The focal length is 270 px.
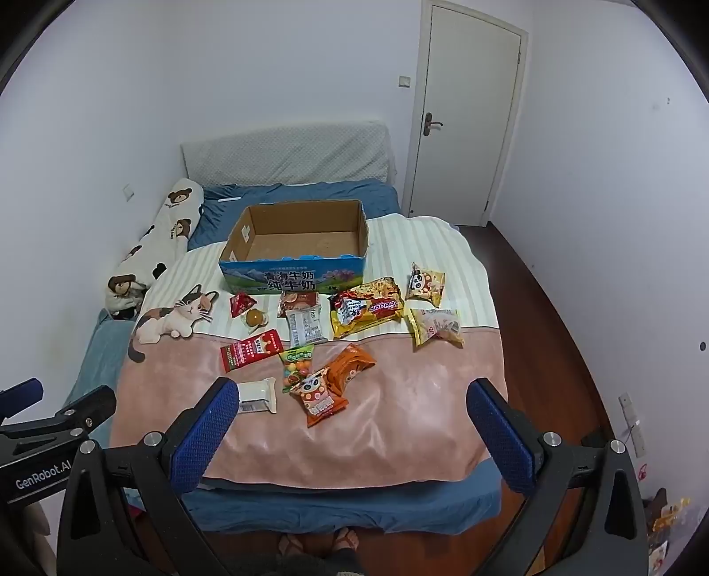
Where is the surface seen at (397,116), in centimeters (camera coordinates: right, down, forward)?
(31.9, -137.4, 166.6)

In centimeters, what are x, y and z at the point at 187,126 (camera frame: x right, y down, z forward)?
(-115.3, -122.3, 134.6)

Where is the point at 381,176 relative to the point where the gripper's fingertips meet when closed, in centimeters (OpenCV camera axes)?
(20.5, -100.5, 180.4)

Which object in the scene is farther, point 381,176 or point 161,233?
point 381,176

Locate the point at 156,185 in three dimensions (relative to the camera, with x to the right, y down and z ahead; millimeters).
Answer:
(-1111, -663, 1145)

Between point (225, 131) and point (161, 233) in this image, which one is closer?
point (161, 233)

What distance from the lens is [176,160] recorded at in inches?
52.18

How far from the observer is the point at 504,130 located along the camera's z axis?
176.1 centimetres

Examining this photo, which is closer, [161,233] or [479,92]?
[161,233]

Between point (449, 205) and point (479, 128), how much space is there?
2.620ft

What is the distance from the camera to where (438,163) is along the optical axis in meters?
1.99

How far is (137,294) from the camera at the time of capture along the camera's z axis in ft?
2.72

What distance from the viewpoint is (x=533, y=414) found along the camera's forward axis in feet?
4.09

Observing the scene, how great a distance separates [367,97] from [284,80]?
1.934 feet

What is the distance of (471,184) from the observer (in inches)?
85.16

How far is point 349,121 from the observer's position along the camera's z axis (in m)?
1.63

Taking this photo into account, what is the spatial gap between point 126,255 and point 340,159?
1.52 m

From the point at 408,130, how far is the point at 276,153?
0.99 metres

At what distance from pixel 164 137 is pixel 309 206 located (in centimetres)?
140.4

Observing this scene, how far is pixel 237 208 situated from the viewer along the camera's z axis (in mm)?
1472

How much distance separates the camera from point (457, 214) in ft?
7.87

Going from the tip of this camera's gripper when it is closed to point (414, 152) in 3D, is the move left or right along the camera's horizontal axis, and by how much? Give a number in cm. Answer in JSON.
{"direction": "right", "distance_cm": 46.9}

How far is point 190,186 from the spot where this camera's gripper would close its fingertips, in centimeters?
169.4

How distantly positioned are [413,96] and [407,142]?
0.39 meters
